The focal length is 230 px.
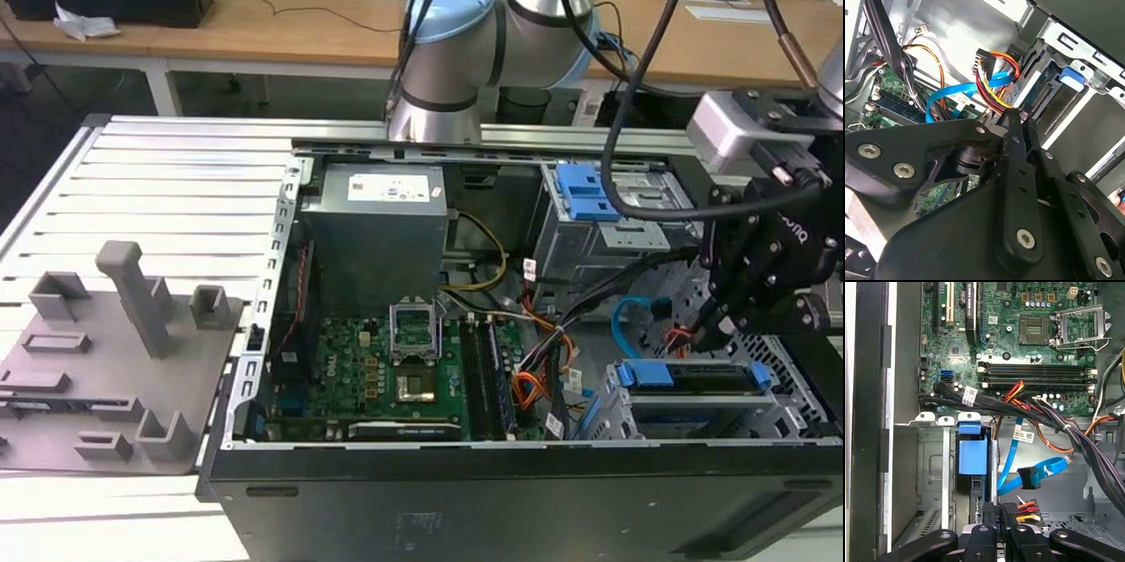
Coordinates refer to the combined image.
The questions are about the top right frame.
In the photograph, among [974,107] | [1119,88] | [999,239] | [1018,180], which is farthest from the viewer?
[974,107]

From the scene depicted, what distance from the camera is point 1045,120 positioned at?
0.580ft

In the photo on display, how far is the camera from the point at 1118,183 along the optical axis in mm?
176

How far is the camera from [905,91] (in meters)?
0.322

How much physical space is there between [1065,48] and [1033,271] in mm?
119

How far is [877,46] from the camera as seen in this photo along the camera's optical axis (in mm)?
206

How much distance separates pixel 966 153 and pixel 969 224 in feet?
0.142

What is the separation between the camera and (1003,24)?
28.1 cm

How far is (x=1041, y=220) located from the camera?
3.20 inches

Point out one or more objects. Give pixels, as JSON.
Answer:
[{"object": "light-blue flat cable", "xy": [952, 91]}]

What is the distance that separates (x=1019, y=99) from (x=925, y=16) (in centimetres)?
19.0

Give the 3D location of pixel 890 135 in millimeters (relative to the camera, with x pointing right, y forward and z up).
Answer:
(-32, 82, 2)

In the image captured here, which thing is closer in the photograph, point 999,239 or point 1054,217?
point 999,239

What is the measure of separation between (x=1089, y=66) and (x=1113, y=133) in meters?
0.067

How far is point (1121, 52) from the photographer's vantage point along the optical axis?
127 mm

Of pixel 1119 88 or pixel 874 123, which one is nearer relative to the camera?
pixel 1119 88

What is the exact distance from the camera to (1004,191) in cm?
7.8

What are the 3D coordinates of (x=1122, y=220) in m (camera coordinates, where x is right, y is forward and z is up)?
(0.058, 0.094, -0.034)
